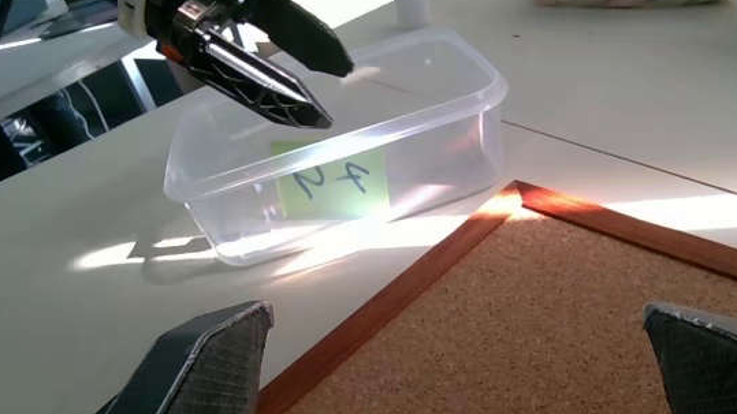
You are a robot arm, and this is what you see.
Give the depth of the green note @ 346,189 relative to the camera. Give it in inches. 12.2 in.
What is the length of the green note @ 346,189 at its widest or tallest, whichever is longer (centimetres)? 6.1 cm.
